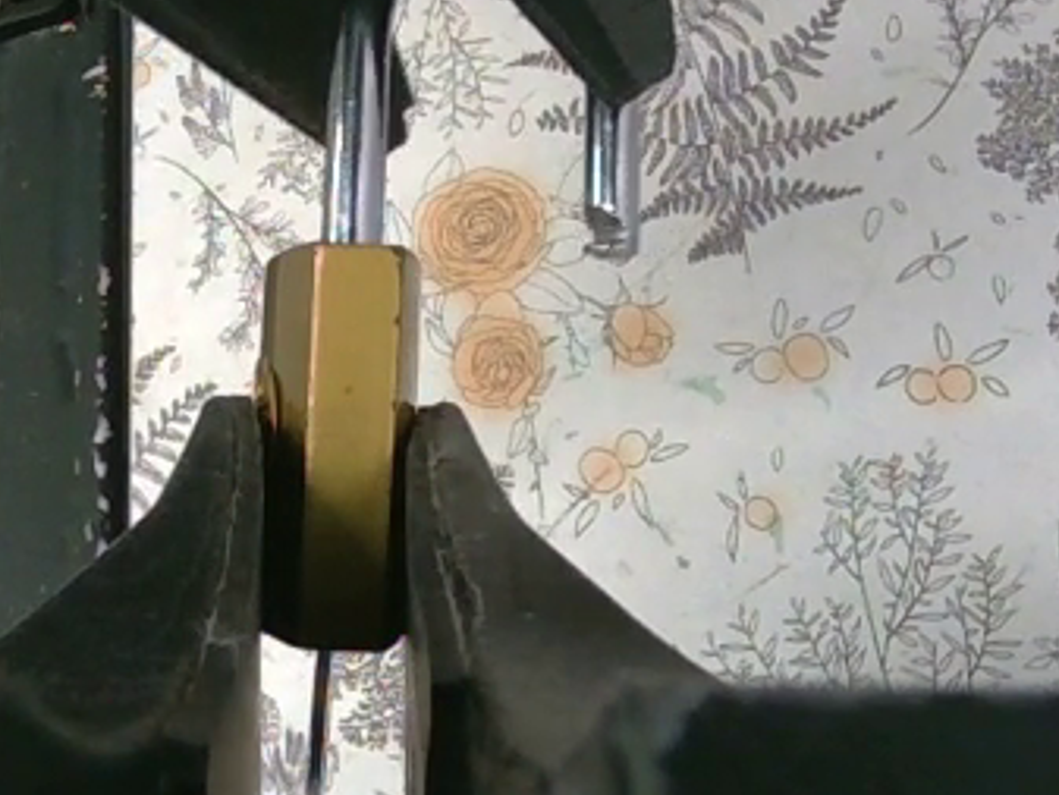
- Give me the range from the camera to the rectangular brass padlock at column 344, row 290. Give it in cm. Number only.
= 13.3
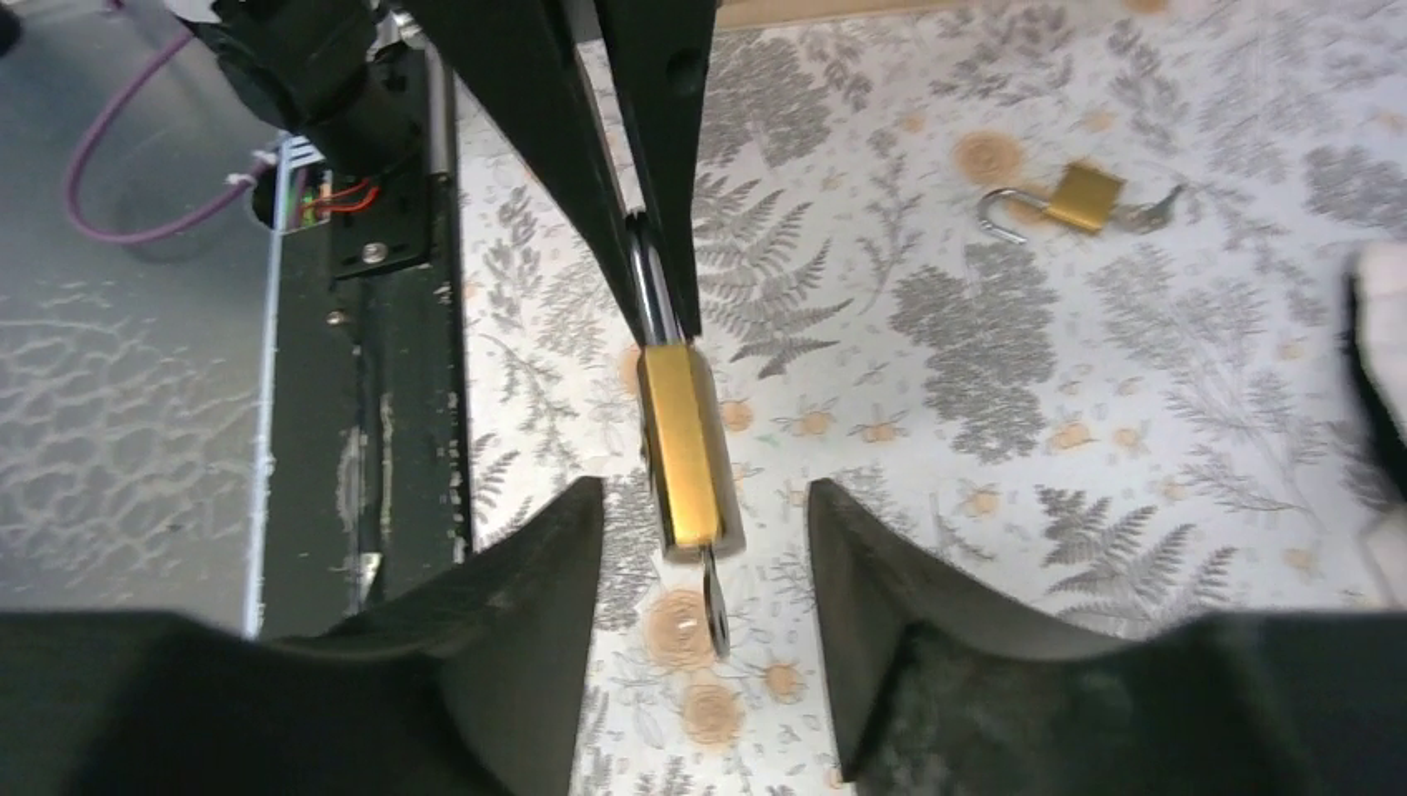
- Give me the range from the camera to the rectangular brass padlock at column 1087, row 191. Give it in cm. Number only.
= 40.0
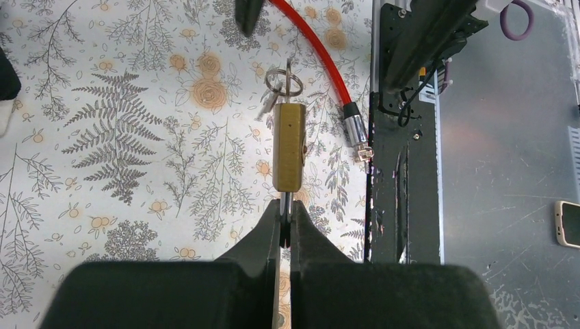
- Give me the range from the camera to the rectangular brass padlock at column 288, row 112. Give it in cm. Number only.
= 10.4
